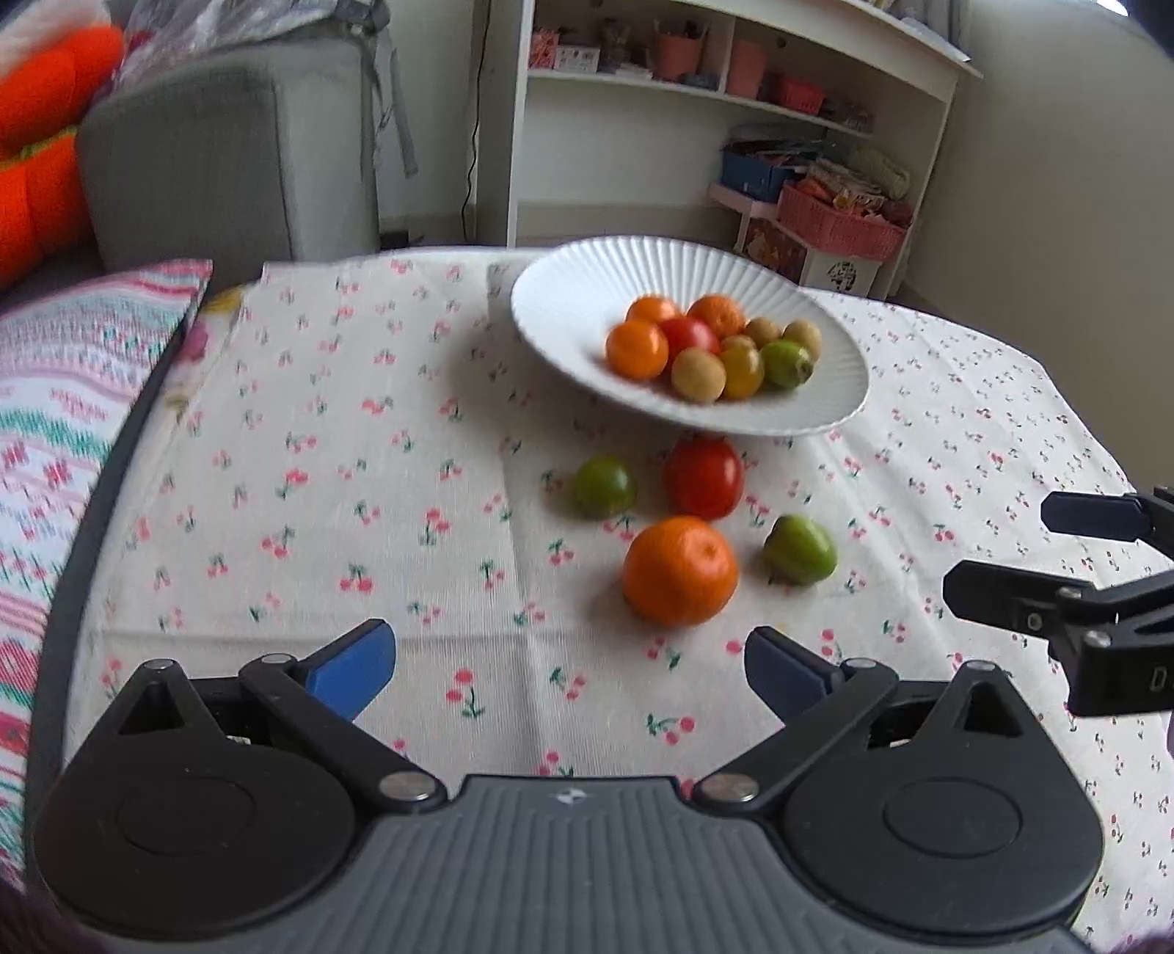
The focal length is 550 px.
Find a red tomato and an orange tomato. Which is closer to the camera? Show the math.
Red tomato: pixel (703, 468), depth ≈ 23.1 cm
Orange tomato: pixel (637, 346), depth ≈ 26.1 cm
Comparison: 23.1 < 26.1
Closer: red tomato
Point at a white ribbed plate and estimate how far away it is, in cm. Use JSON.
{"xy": [577, 293], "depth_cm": 31.8}
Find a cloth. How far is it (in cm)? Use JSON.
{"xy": [376, 452], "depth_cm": 25.3}
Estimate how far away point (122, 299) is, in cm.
25.2
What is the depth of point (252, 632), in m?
0.183
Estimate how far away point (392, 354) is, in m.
0.306
